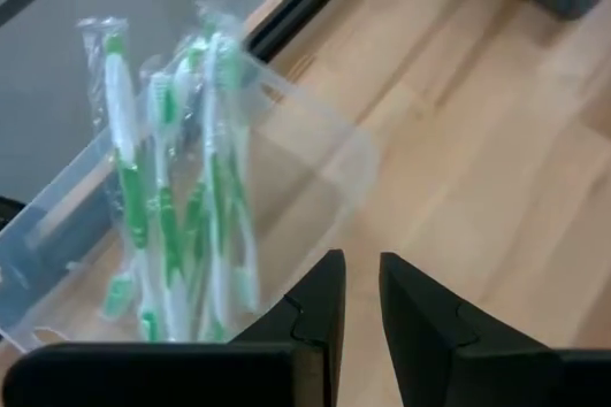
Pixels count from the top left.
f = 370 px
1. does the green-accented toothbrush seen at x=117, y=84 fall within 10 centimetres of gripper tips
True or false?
false
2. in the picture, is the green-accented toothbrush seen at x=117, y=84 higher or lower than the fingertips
higher
